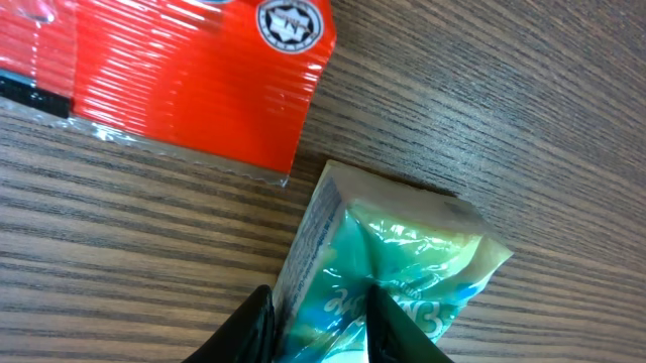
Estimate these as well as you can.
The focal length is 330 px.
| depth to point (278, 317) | 9.0 cm |
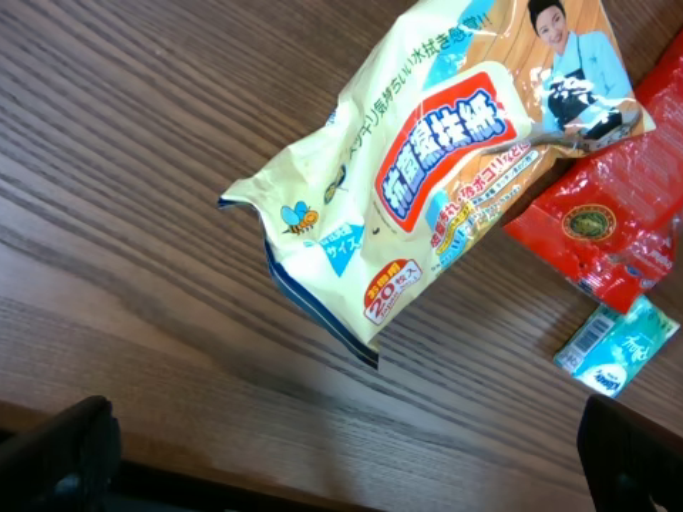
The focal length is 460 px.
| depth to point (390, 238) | 22.6 cm |
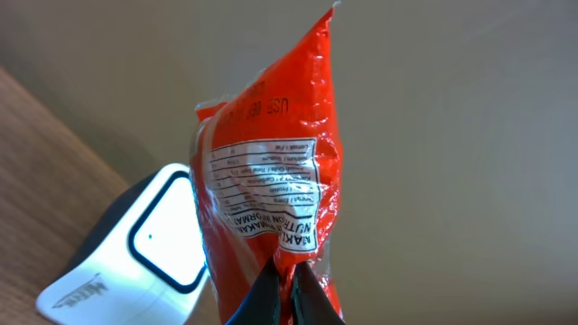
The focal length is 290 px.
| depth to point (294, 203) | 8.5 cm |
